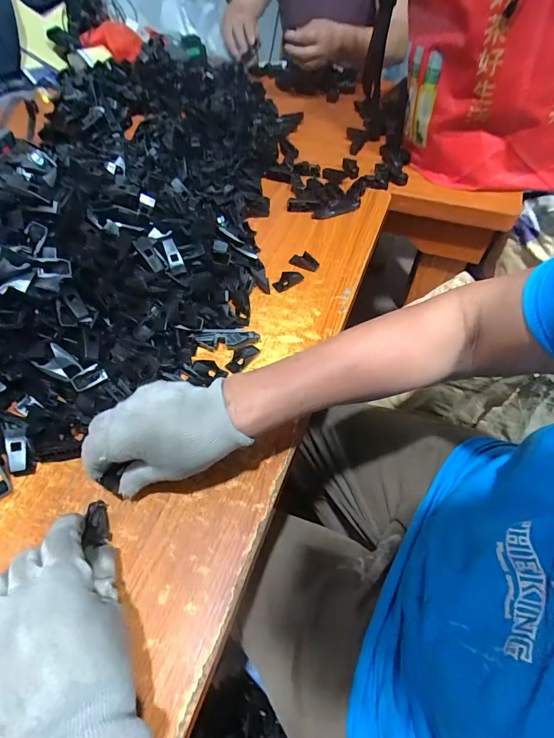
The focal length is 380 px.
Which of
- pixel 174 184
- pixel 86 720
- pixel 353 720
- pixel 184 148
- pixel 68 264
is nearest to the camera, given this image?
pixel 86 720

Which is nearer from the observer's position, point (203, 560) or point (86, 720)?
point (86, 720)

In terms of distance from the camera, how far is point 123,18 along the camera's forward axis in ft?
3.18

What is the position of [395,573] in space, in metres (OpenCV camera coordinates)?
(0.115, 0.198, 0.366)

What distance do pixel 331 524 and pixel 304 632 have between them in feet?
0.87

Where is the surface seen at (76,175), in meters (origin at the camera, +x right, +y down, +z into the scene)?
(-0.232, -0.224, 0.437)

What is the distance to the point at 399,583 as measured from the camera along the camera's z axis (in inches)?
13.87

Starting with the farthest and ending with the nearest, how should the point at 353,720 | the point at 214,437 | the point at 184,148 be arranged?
the point at 184,148
the point at 353,720
the point at 214,437

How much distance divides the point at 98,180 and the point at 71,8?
850 mm

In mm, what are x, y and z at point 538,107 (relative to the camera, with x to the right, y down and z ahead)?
(371, -371, 535)

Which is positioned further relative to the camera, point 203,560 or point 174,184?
point 174,184

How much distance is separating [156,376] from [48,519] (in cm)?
16.1

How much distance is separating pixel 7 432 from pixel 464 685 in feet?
1.36

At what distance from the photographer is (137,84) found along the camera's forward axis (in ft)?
2.64

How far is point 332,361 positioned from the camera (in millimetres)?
314

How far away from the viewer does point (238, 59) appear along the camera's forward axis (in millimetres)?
868

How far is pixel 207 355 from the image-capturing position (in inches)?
17.12

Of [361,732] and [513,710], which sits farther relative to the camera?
[361,732]

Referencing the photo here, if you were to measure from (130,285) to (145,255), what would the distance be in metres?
0.04

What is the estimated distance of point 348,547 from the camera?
0.46 metres

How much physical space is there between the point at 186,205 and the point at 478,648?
518 mm

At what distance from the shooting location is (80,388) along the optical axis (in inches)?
14.94

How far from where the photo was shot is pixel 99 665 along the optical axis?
219mm
